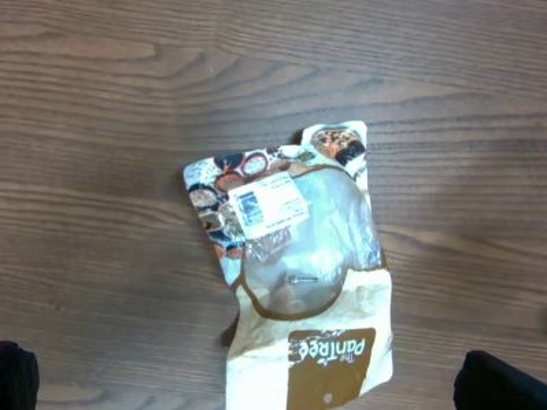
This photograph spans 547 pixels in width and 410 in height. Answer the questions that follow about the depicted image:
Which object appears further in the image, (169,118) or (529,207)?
(529,207)

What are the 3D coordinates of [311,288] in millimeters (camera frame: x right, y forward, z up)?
(29, 353, -66)

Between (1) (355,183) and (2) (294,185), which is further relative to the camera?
(1) (355,183)

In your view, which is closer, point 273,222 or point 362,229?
point 273,222

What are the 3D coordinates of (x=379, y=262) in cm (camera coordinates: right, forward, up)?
(8.1, 35.1, -4.5)

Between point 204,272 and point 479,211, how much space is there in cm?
23.7

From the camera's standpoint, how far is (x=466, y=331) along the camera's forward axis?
39.2 cm

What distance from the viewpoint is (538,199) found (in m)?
0.394

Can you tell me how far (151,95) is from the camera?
0.353m

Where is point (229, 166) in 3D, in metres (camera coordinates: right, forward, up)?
(-0.031, 0.313, 0.027)

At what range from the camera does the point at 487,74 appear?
38.4cm

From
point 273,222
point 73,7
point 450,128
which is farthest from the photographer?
point 450,128

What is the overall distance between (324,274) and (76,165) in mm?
216

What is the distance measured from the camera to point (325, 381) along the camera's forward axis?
329mm

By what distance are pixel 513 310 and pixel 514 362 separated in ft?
0.152

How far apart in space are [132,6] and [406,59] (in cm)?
22.6

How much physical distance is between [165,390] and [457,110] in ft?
1.108

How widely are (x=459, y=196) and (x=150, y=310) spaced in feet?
0.905

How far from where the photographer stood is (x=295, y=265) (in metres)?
0.350

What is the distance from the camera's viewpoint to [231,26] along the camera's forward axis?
1.175 ft

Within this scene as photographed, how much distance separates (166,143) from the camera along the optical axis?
0.356 m

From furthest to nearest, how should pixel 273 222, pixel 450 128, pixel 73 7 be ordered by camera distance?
pixel 450 128
pixel 73 7
pixel 273 222

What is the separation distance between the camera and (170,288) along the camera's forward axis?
0.361m
